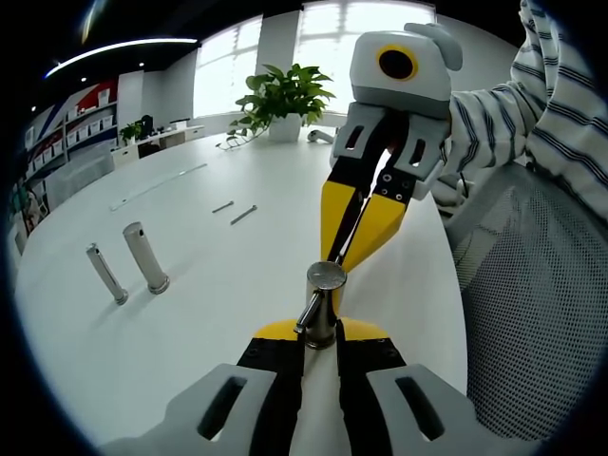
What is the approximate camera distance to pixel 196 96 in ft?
9.001

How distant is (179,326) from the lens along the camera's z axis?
0.383 ft

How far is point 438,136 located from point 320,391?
0.185 m

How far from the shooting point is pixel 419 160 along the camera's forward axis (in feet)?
0.380

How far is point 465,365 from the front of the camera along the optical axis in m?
0.100

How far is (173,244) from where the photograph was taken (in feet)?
0.635

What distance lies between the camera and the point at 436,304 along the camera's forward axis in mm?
156

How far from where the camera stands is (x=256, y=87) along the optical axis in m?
0.653

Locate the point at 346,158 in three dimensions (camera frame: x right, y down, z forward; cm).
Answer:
(2.0, -4.9, 12.8)

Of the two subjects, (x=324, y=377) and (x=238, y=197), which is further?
(x=238, y=197)

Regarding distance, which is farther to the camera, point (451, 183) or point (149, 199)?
point (451, 183)

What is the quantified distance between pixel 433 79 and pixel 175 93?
505.0 centimetres

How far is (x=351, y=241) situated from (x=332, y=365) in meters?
0.083

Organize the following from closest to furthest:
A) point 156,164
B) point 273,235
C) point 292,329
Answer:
point 292,329, point 273,235, point 156,164

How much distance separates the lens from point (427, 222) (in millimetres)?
289

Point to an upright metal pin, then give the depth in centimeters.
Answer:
[323,299], 9.4 centimeters

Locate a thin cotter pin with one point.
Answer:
[306, 314]

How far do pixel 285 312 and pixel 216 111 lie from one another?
3926 mm

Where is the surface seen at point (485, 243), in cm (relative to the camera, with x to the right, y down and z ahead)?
(24.8, 1.7, 21.9)
